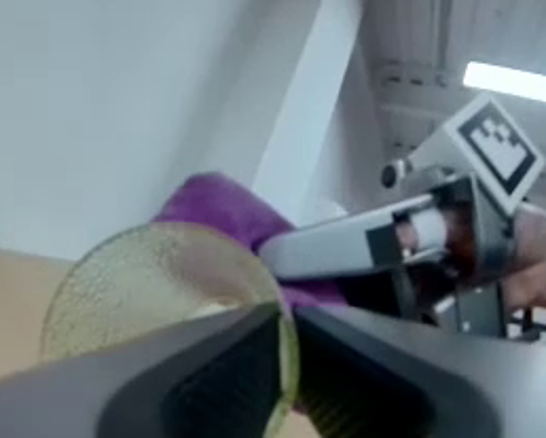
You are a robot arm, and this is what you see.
Prompt: Is it the point at (500,216) or the point at (479,17) that's closer to the camera?
Response: the point at (500,216)

Prompt: How far away does the point at (1,316) sit from the point where this was shot?
Response: 0.419m

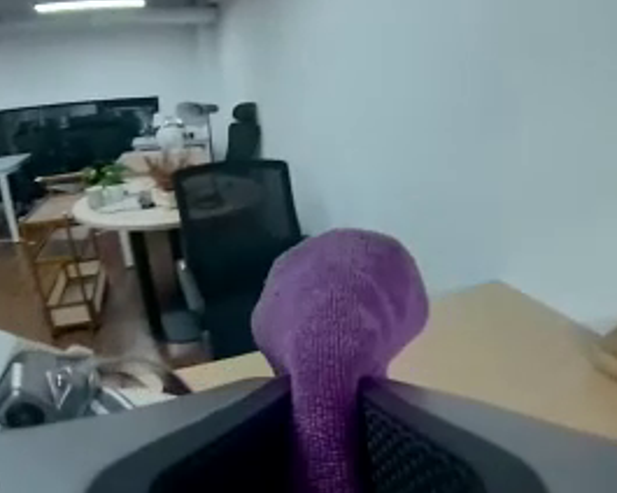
Prompt: Is it the point at (91,305) or the point at (434,291) that's closer to the camera?
Response: the point at (434,291)

Prompt: How far away does the point at (557,259) sit from the point where this was shot?
Response: 0.708m

